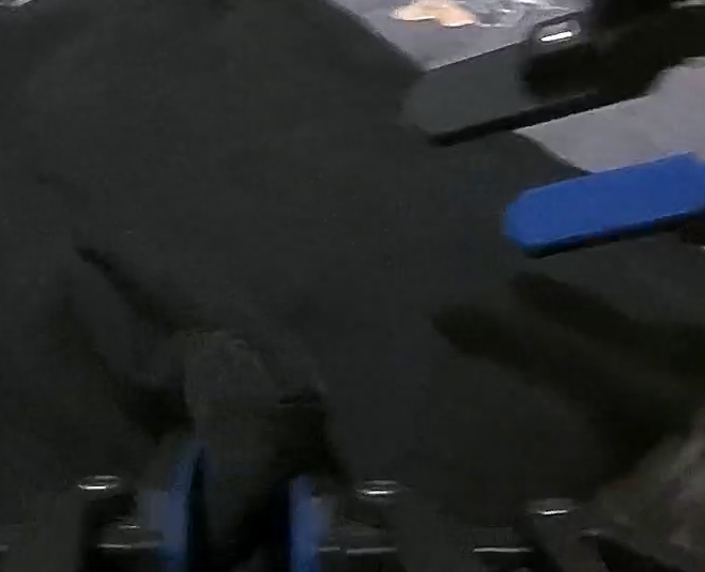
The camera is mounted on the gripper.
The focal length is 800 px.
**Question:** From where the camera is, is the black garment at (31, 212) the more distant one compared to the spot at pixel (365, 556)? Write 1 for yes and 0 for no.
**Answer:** 1

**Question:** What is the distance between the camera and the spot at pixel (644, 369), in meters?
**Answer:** 0.222 meters

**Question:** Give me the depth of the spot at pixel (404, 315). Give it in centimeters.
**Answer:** 21.3 centimeters

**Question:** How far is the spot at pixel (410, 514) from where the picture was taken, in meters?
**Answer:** 0.099 meters

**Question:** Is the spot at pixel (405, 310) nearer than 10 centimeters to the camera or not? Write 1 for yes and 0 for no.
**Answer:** 0

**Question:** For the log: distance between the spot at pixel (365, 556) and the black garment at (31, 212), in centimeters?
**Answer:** 16.4 centimeters

